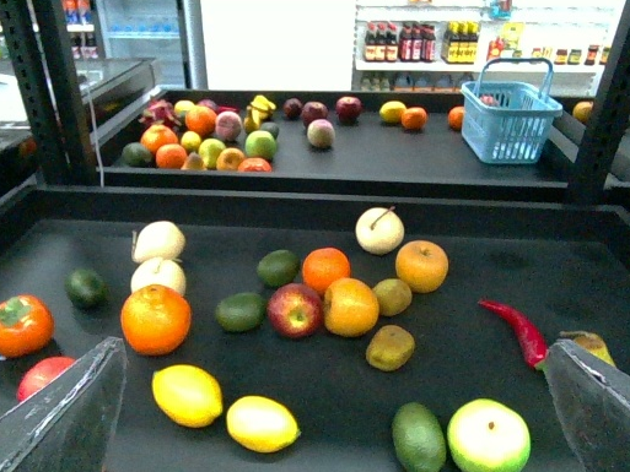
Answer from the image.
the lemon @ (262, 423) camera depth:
54.7 centimetres.
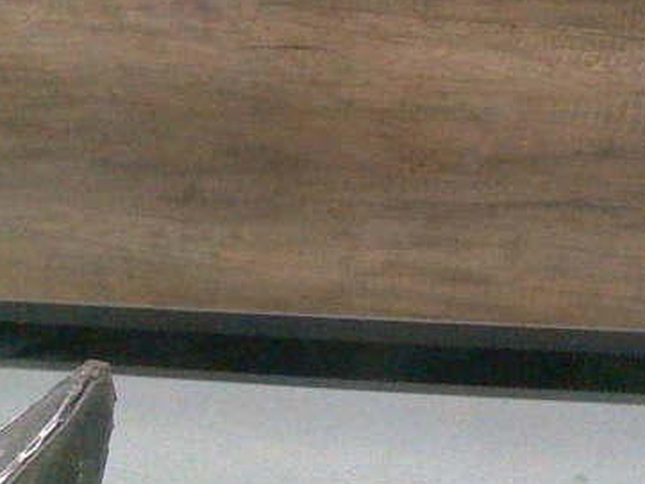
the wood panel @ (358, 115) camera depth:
61.0 centimetres.
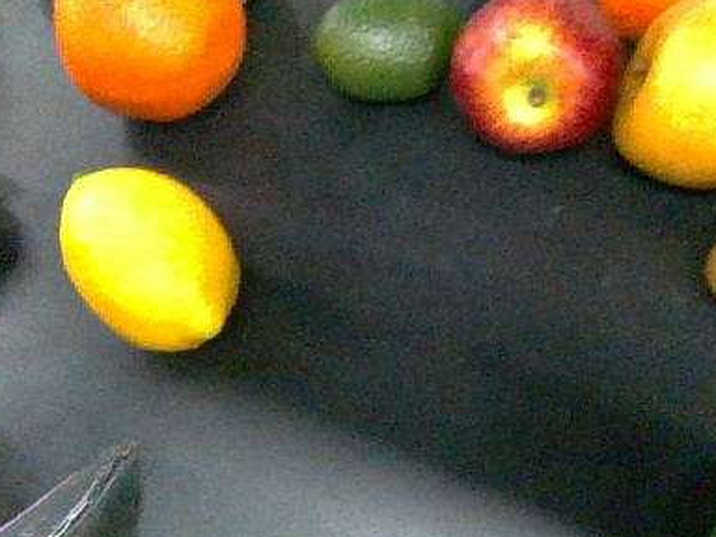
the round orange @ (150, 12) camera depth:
35.2 centimetres.
